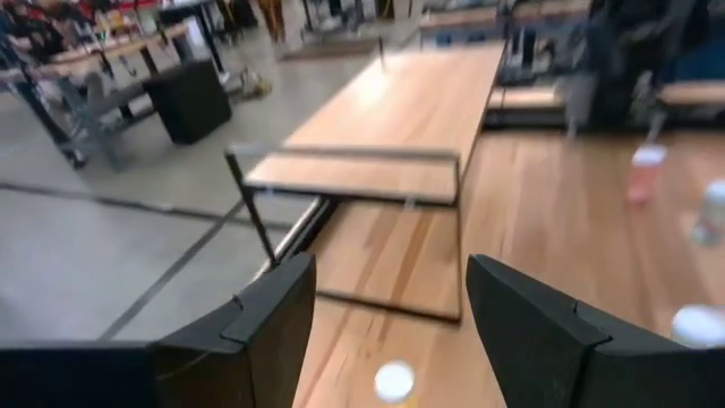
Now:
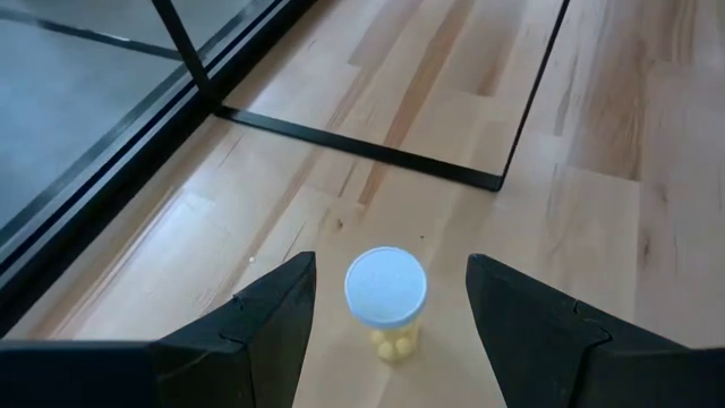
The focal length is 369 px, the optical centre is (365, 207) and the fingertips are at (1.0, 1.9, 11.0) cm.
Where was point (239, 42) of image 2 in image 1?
[296, 239]
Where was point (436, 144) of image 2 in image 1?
[422, 297]
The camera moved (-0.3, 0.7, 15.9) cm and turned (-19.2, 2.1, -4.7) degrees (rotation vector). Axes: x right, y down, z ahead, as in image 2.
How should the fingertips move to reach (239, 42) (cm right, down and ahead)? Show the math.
Same point in image 1: (296, 239)
Lens distortion: small
With the camera's turn undone = (296, 239) rotated by (19.2, -2.1, 4.7) degrees = (282, 107)
Shift in y = 107 - 42 = 65 px
Pixels from centre = 107 - 207 = -100 px
Depth = (focal length × move down - pixels from centre × move ahead) / shift = (369 × 0.7 - (-100) × 15.9) / 65 = (258.3 - (-1590)) / 65 = 1848.3 / 65 = 28.4 cm
Right of the camera = (x - centre x) × depth / focal length = (239 - 365) × 28.4 / 369 = -9.7 cm
Down from the camera = (y - centre y) × depth / focal length = (42 - 207) × 28.4 / 369 = -12.7 cm
From the fingertips = (right, down, depth) - fingertips = (-9.7, -12.7, 28.4) - (1.0, 1.9, 11.0) = (-10.7, -14.6, 17.4) cm
Between the fingers? no
